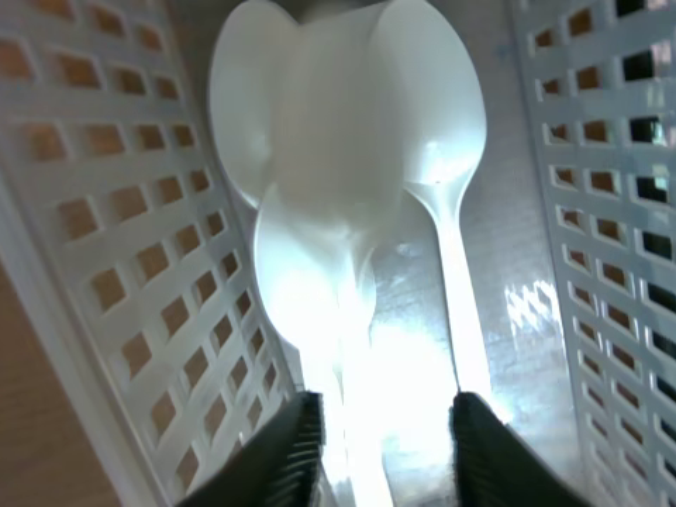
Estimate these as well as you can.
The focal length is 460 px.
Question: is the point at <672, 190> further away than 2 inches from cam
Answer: yep

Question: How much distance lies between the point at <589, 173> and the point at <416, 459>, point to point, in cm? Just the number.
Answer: 12.7

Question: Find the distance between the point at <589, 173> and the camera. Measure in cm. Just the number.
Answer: 12.8

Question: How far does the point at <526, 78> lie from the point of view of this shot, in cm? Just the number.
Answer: 14.4

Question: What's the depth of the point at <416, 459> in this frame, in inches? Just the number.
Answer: 7.2

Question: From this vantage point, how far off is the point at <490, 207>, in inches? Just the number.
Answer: 6.2

